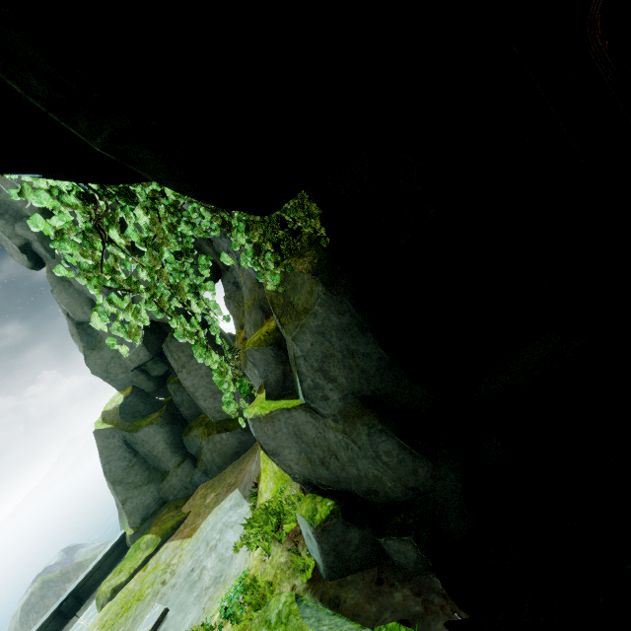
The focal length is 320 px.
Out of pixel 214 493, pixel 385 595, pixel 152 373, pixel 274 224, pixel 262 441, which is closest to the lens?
pixel 385 595

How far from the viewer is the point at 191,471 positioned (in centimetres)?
1609

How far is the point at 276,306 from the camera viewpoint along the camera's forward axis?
5281 mm

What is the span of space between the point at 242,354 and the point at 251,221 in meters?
5.96

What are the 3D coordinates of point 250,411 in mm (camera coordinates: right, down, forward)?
(-1244, 1852, 6078)

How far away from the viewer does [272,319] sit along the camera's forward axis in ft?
21.1

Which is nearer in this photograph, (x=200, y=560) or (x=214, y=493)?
(x=200, y=560)

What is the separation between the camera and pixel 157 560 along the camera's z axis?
11672 millimetres

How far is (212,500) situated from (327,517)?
10.2m

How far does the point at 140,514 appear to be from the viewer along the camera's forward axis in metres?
15.2

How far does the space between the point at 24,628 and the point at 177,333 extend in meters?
58.8

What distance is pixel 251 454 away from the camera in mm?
14102

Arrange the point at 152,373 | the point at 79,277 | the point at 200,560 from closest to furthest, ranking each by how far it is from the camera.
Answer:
the point at 79,277 → the point at 200,560 → the point at 152,373

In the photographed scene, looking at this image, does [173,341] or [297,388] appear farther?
[173,341]

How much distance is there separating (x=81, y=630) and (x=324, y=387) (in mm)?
16471

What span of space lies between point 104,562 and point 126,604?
6.97 m

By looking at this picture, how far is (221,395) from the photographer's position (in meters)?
15.8

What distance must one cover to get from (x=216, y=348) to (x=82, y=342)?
696 centimetres

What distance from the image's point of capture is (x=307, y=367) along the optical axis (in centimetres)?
503

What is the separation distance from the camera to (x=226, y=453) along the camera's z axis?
15.0 meters

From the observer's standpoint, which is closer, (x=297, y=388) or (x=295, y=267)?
(x=295, y=267)

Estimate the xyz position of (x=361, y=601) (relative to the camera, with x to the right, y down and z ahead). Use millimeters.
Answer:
(671, 4192, 4617)

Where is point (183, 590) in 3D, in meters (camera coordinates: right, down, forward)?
(-3.78, 7.88, 9.05)
